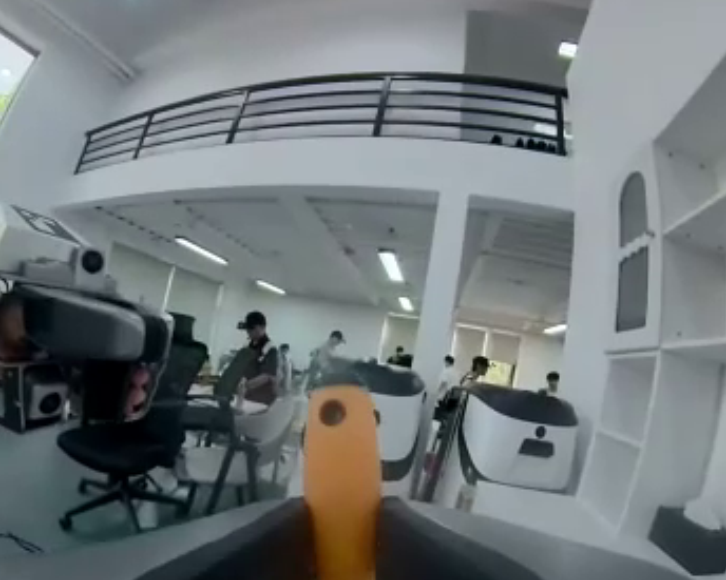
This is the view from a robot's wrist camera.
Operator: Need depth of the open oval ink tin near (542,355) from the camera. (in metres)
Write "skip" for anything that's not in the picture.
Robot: skip
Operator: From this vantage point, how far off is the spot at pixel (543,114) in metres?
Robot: Approximately 2.5 m
